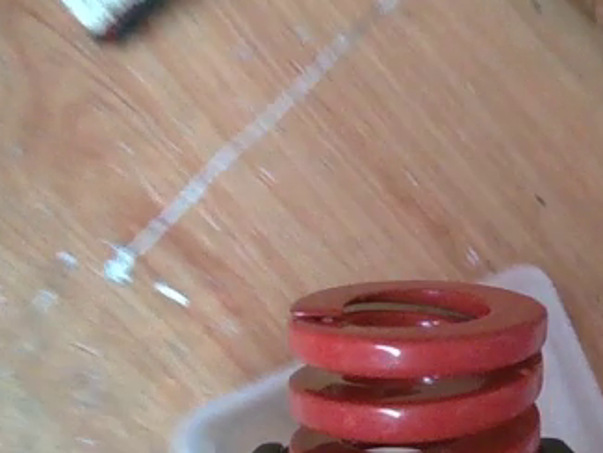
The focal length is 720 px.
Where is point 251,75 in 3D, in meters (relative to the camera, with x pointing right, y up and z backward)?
(-0.018, 0.056, -0.273)

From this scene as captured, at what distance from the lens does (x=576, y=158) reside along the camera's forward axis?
0.951 ft

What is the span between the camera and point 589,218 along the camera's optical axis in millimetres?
285

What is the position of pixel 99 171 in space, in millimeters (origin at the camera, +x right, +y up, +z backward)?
(-67, 18, -255)

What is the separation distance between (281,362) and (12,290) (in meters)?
0.088

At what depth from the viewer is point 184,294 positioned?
251 mm

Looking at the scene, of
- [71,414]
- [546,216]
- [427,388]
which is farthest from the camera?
[546,216]

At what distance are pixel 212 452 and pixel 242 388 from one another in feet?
0.072

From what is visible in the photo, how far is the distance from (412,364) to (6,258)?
20.0 cm

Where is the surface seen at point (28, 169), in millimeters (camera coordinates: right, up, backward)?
(-88, 19, -251)

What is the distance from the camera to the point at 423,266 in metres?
0.267

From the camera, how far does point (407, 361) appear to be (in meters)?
0.073

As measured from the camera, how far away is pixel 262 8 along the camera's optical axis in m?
0.280

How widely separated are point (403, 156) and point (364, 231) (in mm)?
34

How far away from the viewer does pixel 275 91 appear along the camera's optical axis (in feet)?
0.897

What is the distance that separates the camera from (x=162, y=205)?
0.256 meters

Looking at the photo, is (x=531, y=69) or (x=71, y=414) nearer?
(x=71, y=414)

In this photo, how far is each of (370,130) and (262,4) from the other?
0.207 ft

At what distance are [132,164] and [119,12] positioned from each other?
2.07 inches

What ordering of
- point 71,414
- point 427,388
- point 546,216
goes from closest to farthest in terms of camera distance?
point 427,388 → point 71,414 → point 546,216

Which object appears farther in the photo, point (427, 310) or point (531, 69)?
point (531, 69)

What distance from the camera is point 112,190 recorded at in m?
0.255

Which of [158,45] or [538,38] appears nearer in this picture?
[158,45]
